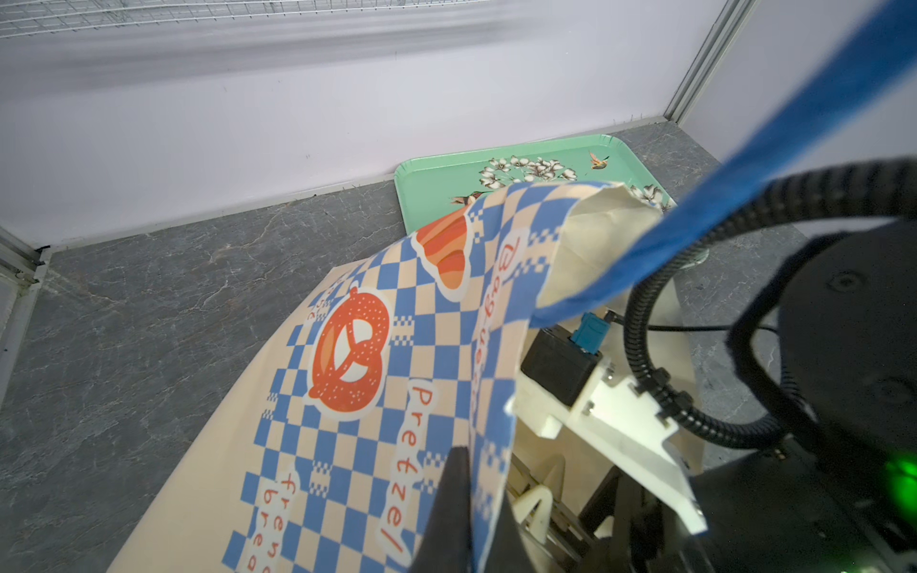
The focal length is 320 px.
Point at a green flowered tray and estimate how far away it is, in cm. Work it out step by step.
Position in the image: (441, 182)
Opposite edges: (396, 193), (648, 171)
Apparent span = √((648 - 396)² + (193 - 171)²) = 253 px
Physical span ≈ 45.2 cm
Distance = focal length · physical span / apparent span = 320 · 45.2 / 253 = 57.2 cm
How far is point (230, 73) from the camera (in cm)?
39.8
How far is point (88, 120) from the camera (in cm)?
37.5
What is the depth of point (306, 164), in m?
0.513
